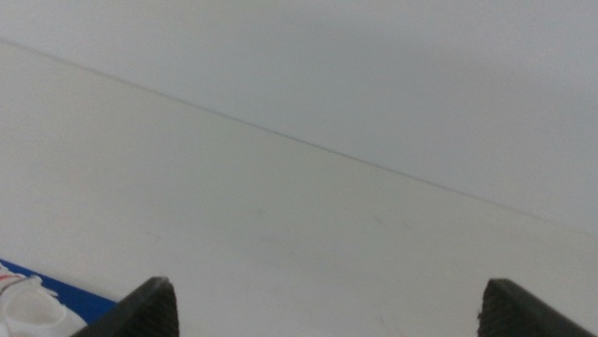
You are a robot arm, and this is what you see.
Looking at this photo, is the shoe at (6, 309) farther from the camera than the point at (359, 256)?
Nope
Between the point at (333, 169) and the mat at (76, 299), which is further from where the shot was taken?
The point at (333, 169).
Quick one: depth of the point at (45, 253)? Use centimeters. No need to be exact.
45cm, roughly.
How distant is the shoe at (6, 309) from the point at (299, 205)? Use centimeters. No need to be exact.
Estimated: 29cm.
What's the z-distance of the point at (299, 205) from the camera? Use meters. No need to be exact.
The camera is 0.55m from the point at (299, 205).
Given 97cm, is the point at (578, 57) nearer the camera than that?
Yep
